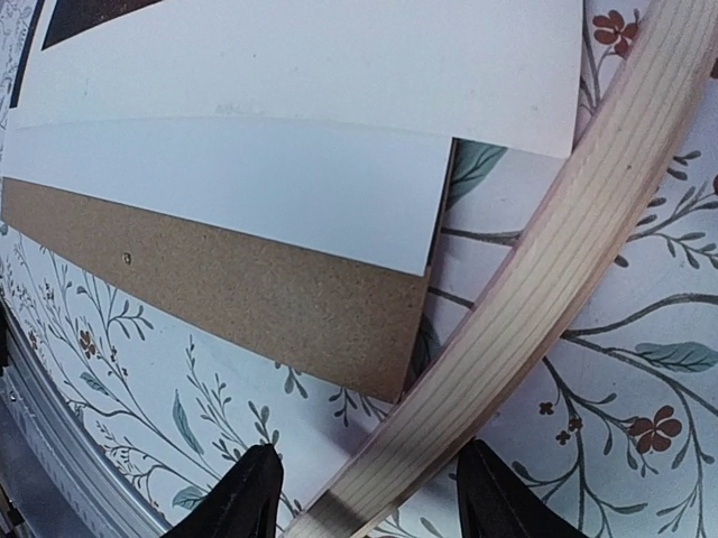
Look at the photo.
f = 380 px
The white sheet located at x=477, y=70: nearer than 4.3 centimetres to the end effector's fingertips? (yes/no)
No.

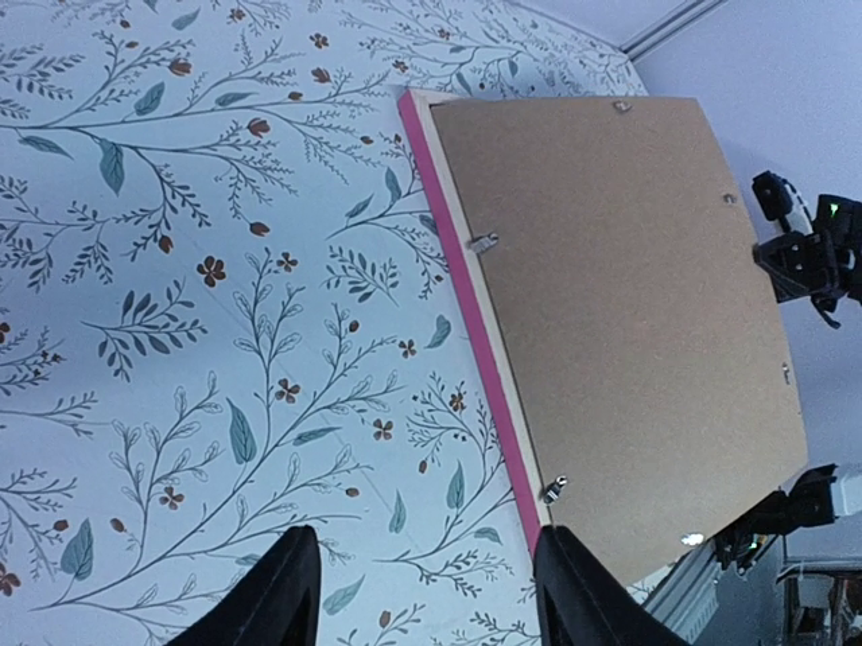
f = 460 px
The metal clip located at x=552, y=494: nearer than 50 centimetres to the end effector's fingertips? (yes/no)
Yes.

